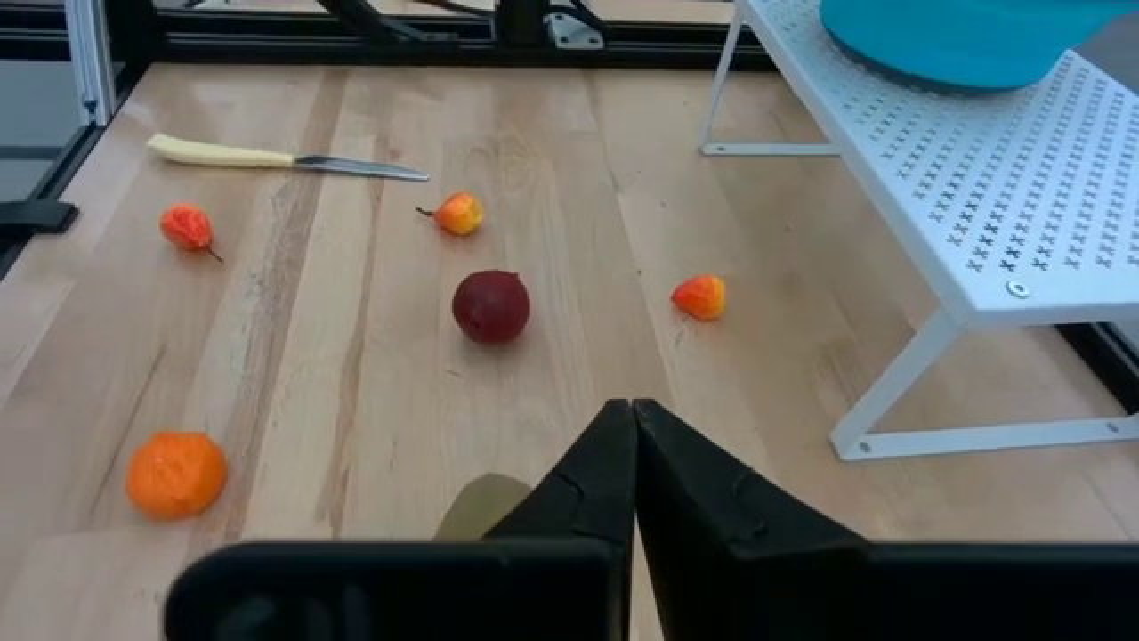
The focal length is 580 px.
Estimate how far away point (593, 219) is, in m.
0.45
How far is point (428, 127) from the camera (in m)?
0.52
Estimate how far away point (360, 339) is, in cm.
36.1
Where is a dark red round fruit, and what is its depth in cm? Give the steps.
Location: (492, 300)
Opposite edges: (452, 307), (529, 307)
Apparent size = 529 − 452 = 77 px
True size ≈ 4.6 cm
Distance = focal length × true size / apparent size = 580 × 4.6 / 77 = 34.6 cm
